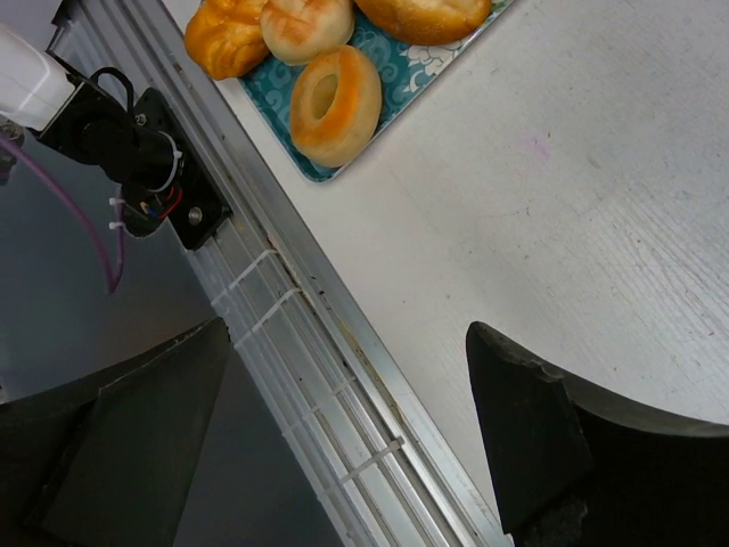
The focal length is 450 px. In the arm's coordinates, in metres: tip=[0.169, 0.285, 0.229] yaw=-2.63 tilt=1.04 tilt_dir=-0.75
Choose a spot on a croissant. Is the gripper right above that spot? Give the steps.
Croissant: pixel (223, 39)
Spot straight below the gripper: (485, 321)
Offset right in the image ≈ -0.216 m
Offset up in the image ≈ 0.253 m
Image right, in the arm's axes = (cos(yaw), sin(yaw)) = (cos(-2.63), sin(-2.63)) = (-0.872, -0.490)
Image up, in the arm's axes = (-sin(yaw), cos(yaw)) = (0.490, -0.872)
Move = offset right × image right + offset up × image up = -0.216 × (-0.872, -0.490) + 0.253 × (0.490, -0.872) = (0.312, -0.115) m
Target = tip + move = (0.169, 0.285) + (0.312, -0.115) = (0.481, 0.170) m
Length of the move = √(0.312² + (-0.115)²) = 0.333 m
Lined up (within 0.02 m)? 0.333 ≥ 0.02, so no
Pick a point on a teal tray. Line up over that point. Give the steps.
Teal tray: pixel (408, 68)
Spot straight below the gripper: (485, 321)
Offset right in the image ≈ -0.056 m
Offset up in the image ≈ 0.208 m
Image right, in the arm's axes = (cos(yaw), sin(yaw)) = (cos(-2.63), sin(-2.63)) = (-0.872, -0.490)
Image up, in the arm's axes = (-sin(yaw), cos(yaw)) = (0.490, -0.872)
Move = offset right × image right + offset up × image up = -0.056 × (-0.872, -0.490) + 0.208 × (0.490, -0.872) = (0.151, -0.154) m
Target = tip + move = (0.169, 0.285) + (0.151, -0.154) = (0.320, 0.131) m
Length of the move = √(0.151² + (-0.154)²) = 0.216 m
Already lined up (within 0.02 m)? 0.216 ≥ 0.02, so no
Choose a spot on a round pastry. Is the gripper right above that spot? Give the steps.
Round pastry: pixel (337, 90)
Spot straight below the gripper: (485, 321)
Offset right in the image ≈ -0.099 m
Offset up in the image ≈ 0.181 m
Image right, in the arm's axes = (cos(yaw), sin(yaw)) = (cos(-2.63), sin(-2.63)) = (-0.872, -0.490)
Image up, in the arm's axes = (-sin(yaw), cos(yaw)) = (0.490, -0.872)
Move = offset right × image right + offset up × image up = -0.099 × (-0.872, -0.490) + 0.181 × (0.490, -0.872) = (0.175, -0.109) m
Target = tip + move = (0.169, 0.285) + (0.175, -0.109) = (0.344, 0.176) m
Length of the move = √(0.175² + (-0.109)²) = 0.206 m
Lined up (within 0.02 m)? 0.206 ≥ 0.02, so no
